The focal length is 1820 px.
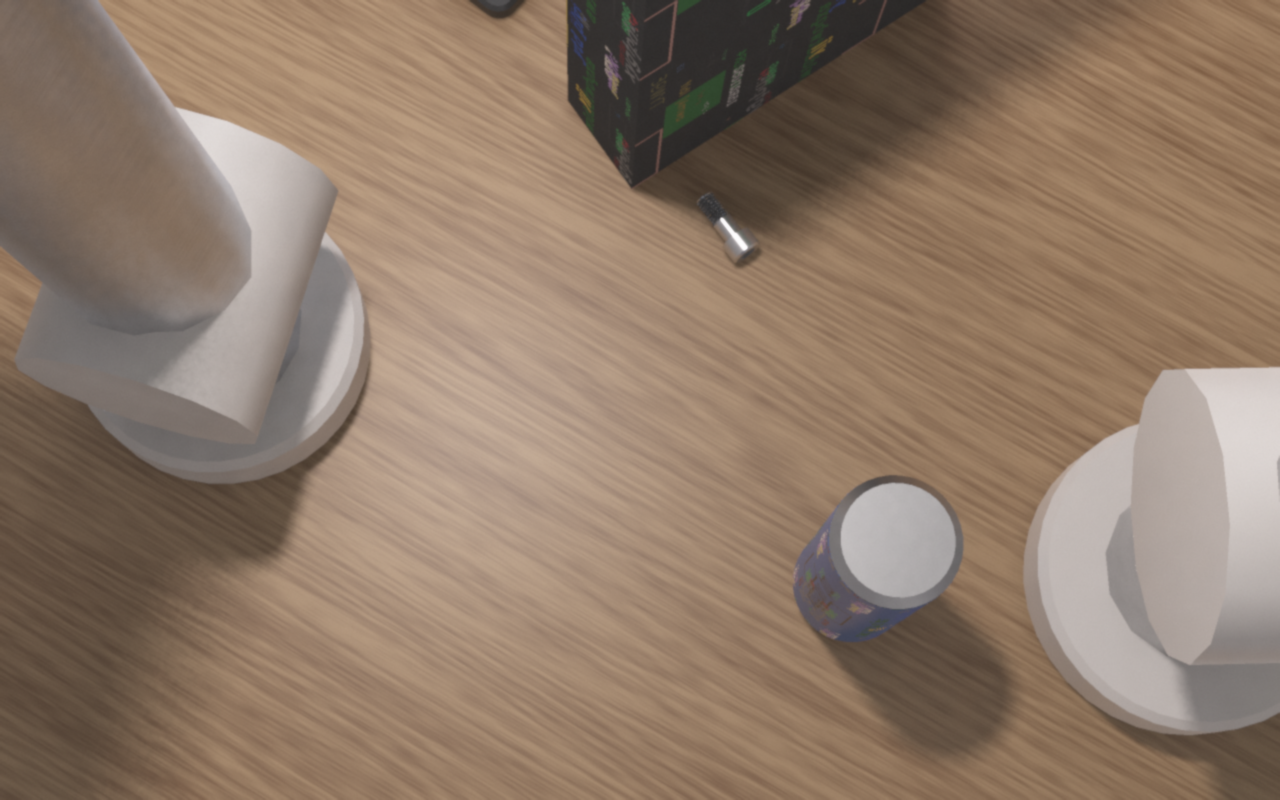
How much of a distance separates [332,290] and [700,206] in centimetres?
18.0

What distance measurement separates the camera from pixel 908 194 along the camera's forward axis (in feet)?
2.90

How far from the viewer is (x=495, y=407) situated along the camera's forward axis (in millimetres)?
852

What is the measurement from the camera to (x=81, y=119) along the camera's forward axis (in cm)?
54.2

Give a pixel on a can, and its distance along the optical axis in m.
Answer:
(878,558), 0.705 m

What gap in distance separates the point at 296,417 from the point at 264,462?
0.03 meters

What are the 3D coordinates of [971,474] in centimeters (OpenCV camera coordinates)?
(15.5, 3.5, 85.2)

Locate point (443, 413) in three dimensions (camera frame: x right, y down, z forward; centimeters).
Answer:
(-9.2, 0.6, 85.1)

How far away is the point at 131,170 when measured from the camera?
1.919ft

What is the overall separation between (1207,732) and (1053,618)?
8.5 centimetres

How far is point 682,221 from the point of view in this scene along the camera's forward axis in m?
0.88

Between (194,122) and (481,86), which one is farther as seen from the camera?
(481,86)

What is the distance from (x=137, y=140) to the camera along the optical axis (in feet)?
1.90

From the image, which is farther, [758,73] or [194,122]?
[758,73]

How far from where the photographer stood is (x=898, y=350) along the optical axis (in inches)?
34.04

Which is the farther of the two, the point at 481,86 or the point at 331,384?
the point at 481,86

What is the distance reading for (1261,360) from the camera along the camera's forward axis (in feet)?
2.85

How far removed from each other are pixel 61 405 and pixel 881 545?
1.288ft
